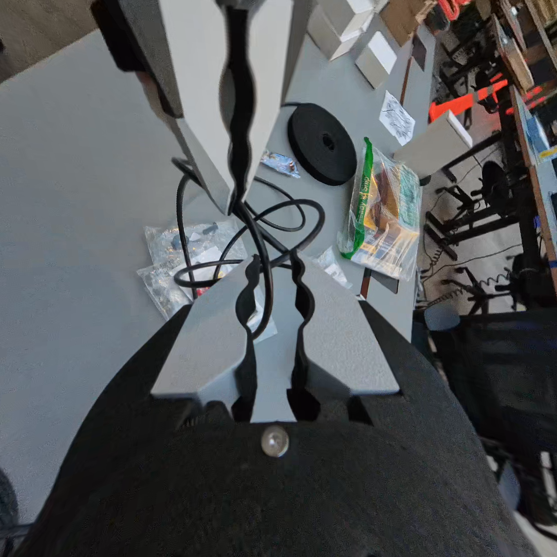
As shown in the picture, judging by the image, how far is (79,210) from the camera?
0.27m

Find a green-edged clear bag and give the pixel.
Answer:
(383, 211)

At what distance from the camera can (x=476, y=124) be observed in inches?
171.22

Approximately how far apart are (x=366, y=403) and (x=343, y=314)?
0.03 metres

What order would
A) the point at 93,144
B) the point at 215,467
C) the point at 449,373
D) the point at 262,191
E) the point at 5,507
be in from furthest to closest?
the point at 449,373 > the point at 262,191 > the point at 93,144 > the point at 5,507 > the point at 215,467

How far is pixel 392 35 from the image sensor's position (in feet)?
3.24

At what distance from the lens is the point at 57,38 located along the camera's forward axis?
38.84 inches

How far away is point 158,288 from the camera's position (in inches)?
11.42

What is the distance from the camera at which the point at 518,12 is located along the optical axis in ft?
15.80

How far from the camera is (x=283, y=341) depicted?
14.43 inches

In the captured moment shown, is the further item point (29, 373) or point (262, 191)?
point (262, 191)

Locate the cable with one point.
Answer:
[269, 289]

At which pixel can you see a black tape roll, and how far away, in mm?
(321, 144), 504 mm

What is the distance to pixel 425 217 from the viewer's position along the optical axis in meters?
2.38

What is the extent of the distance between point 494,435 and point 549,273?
0.99m

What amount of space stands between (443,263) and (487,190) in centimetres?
83.4

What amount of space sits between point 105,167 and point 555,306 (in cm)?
195.3

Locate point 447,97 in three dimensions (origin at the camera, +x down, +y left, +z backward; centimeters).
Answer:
(-292.1, -271.6, -376.2)

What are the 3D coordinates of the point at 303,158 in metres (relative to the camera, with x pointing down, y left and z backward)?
(-0.242, -0.050, -0.473)

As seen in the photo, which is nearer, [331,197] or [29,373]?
[29,373]
